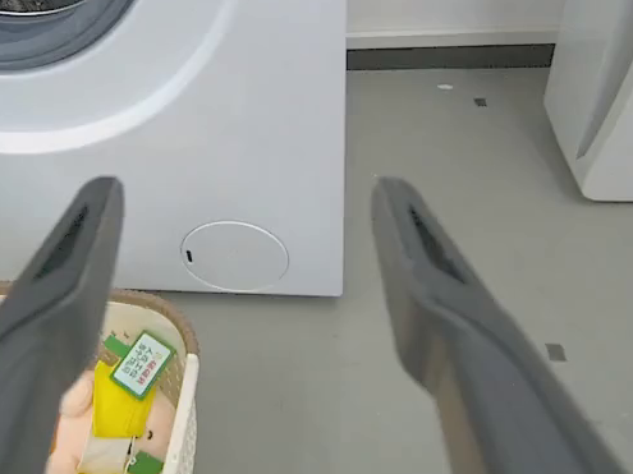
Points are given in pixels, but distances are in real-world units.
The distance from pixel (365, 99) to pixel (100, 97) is 56.5 cm.
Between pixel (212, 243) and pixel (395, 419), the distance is 24.5 cm.
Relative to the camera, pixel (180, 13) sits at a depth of 47.7 cm.
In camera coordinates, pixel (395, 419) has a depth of 64.4 cm.
